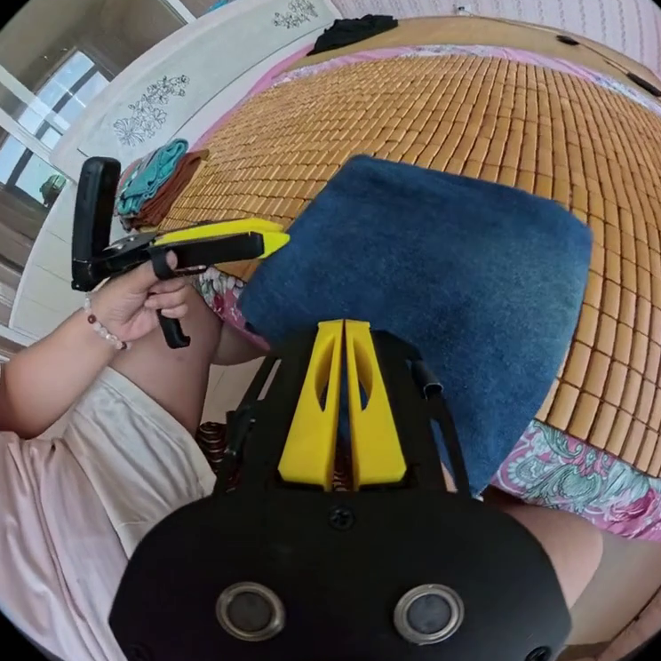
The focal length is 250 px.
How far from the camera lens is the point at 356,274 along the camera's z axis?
226 mm

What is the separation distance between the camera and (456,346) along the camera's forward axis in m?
0.181

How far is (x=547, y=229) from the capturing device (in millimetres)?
164

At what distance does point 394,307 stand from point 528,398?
0.139m

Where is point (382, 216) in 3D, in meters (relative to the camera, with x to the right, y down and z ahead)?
(0.052, -0.116, 0.235)

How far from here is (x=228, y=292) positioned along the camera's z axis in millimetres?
382

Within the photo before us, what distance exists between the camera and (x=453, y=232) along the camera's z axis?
203mm

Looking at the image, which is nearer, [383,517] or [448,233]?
[383,517]

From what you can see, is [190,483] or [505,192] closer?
[505,192]

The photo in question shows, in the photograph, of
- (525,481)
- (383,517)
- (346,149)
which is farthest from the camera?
(346,149)

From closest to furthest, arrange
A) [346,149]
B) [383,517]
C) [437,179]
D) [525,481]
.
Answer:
[383,517] < [525,481] < [437,179] < [346,149]

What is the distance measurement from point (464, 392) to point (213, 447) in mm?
354

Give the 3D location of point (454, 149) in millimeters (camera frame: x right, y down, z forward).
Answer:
(199, -293, 309)

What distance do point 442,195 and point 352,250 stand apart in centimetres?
11.1

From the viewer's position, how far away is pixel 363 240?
0.234m

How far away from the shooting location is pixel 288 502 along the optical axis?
0.159 ft

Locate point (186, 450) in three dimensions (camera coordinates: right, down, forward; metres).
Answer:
(-0.211, 0.174, 0.306)

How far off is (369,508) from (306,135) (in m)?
0.680

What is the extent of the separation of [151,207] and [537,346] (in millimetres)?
971

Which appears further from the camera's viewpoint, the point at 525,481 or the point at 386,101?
the point at 386,101

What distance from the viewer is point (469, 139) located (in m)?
0.302

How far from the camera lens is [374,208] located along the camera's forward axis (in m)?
0.242

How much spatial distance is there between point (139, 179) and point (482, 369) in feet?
3.243
